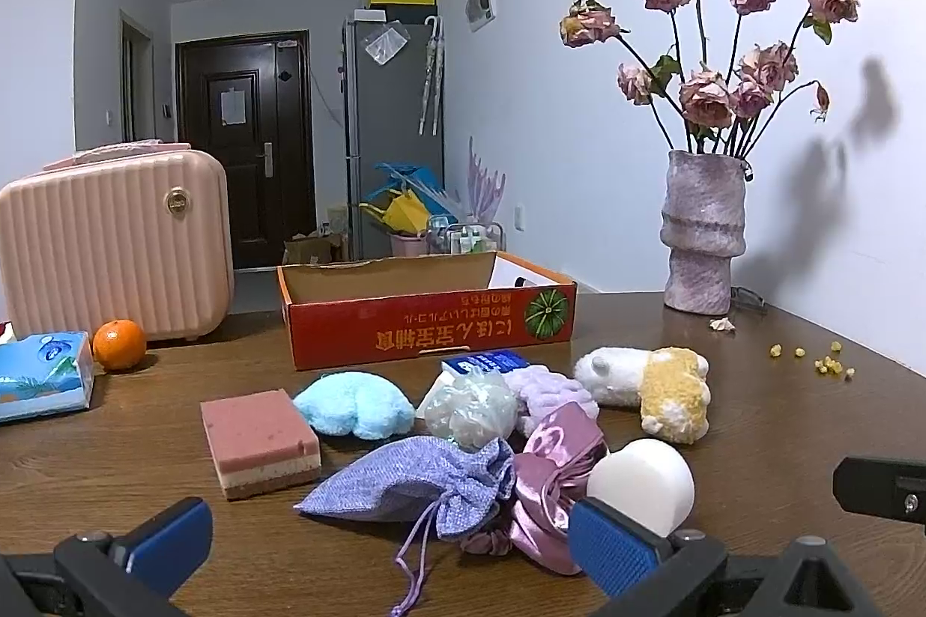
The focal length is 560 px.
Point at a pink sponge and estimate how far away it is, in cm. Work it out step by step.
Pixel: (256, 442)
Opposite edges: (211, 453), (310, 429)
Size in pixels = sqrt((310 - 211)**2 + (453 - 429)**2) = 102 px
True size ~ 7.1 cm
Distance = focal length * true size / size in pixels = 560 * 7.1 / 102 = 39.0 cm
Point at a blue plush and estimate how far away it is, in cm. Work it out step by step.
Pixel: (354, 406)
Opposite edges: (295, 398), (415, 412)
Size in pixels = sqrt((415 - 295)**2 + (412 - 398)**2) = 121 px
True size ~ 9.4 cm
Distance = focal length * true size / size in pixels = 560 * 9.4 / 121 = 43.5 cm
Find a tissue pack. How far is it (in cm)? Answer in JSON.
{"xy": [22, 377], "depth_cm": 45.6}
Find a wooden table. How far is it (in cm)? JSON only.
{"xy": [96, 478], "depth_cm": 38.2}
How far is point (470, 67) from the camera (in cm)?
241.1
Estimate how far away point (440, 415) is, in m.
0.41
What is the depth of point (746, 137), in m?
0.65
